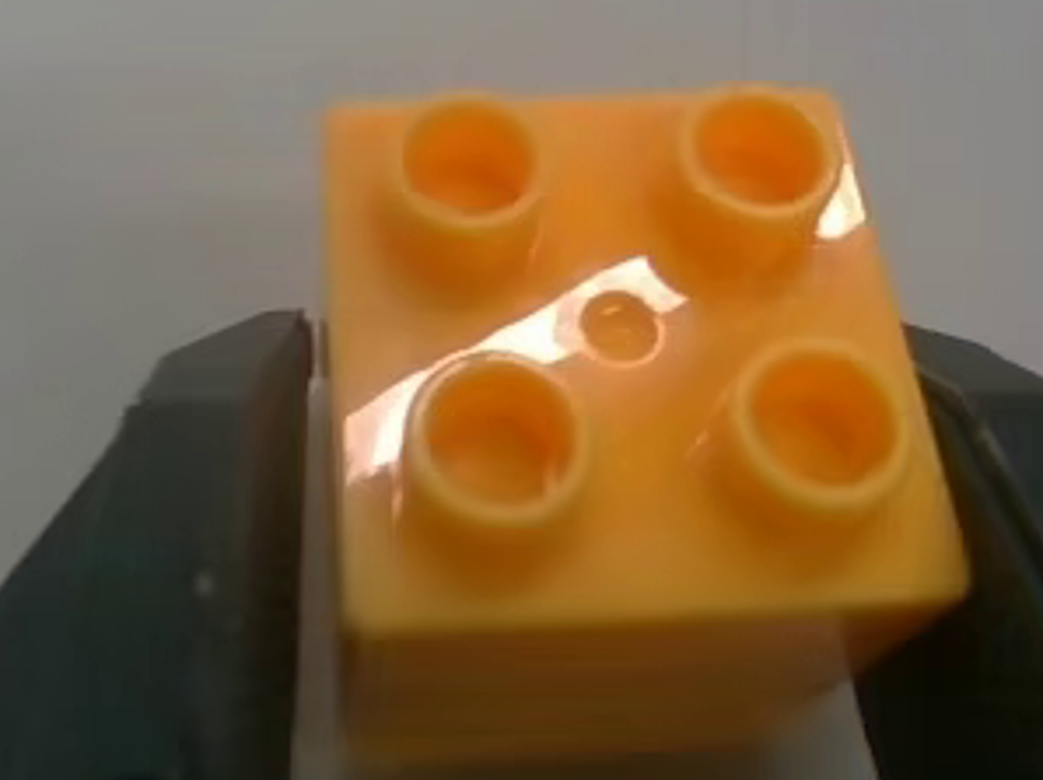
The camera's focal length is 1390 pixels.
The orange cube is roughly 31 mm across.
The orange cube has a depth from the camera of 75 mm.
